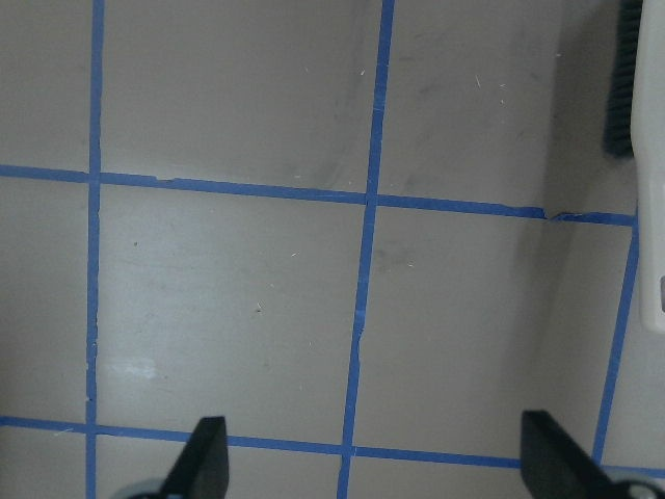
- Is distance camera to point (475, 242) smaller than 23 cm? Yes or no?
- no
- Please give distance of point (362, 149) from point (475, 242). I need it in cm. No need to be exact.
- 13 cm
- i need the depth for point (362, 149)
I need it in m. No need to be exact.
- 0.42 m
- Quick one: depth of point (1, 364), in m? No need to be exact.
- 0.45 m
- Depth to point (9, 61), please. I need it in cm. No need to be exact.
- 41 cm
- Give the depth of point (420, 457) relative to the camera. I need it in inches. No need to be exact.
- 18 in
